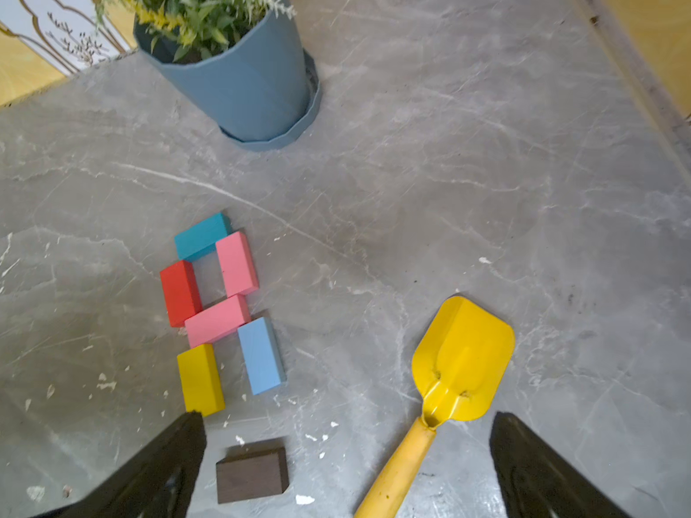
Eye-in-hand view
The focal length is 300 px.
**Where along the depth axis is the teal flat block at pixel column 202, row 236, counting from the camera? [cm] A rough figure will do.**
~33 centimeters

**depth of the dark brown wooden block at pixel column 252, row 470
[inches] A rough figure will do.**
~10 inches

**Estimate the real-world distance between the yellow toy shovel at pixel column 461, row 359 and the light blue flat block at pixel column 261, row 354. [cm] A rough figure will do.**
~18 centimeters

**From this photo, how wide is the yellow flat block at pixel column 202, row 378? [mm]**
~36 millimeters

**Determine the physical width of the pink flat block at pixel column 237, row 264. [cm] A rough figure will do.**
~3 centimeters

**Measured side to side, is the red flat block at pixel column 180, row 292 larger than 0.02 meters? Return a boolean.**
true

